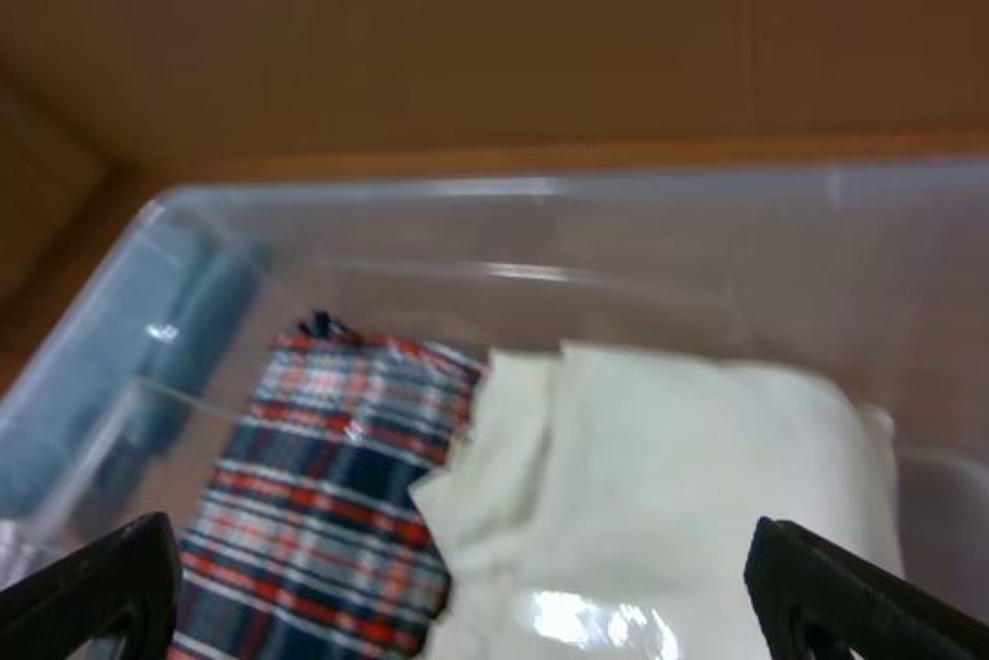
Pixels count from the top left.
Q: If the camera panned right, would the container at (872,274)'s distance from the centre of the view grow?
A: no
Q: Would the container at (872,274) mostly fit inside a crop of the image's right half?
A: yes
